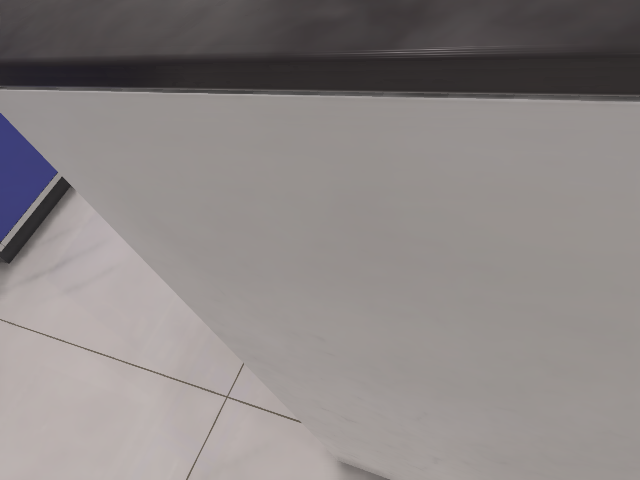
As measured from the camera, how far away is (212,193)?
13.62 inches

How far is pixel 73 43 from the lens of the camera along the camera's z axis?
0.30 metres

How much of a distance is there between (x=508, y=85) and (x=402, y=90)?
0.04 m

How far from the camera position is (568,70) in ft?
0.59

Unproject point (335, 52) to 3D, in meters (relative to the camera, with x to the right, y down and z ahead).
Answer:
(0.006, -0.074, 0.217)

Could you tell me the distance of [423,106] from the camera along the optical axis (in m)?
0.22

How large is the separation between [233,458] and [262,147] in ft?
2.93

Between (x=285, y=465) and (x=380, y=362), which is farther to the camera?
(x=285, y=465)

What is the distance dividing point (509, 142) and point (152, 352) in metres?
1.17

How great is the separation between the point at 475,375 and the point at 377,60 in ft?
0.95

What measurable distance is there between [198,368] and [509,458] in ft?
2.53

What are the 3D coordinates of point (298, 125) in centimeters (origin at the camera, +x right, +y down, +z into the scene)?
(-1.0, -5.4, 25.9)

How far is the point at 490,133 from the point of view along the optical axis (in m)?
0.22

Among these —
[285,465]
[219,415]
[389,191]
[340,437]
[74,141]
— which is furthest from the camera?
[219,415]

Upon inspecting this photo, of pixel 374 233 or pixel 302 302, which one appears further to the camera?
pixel 302 302

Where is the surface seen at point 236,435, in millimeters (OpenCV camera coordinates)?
(-161, 378, 1064)

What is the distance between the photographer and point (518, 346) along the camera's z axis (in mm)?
355

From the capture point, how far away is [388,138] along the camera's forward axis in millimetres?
242

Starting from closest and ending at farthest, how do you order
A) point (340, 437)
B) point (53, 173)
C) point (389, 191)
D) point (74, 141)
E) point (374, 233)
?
point (389, 191) → point (374, 233) → point (74, 141) → point (340, 437) → point (53, 173)

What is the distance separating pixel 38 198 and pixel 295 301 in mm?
1426

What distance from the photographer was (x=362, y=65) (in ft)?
0.70

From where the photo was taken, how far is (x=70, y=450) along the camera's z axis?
3.807 feet

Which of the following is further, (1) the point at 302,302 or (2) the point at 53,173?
(2) the point at 53,173
